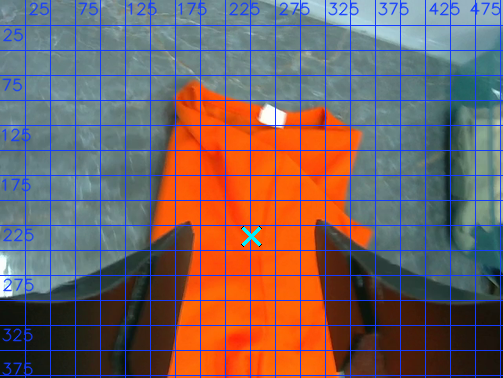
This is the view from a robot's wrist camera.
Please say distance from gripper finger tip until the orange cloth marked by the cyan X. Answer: 13.0 cm.
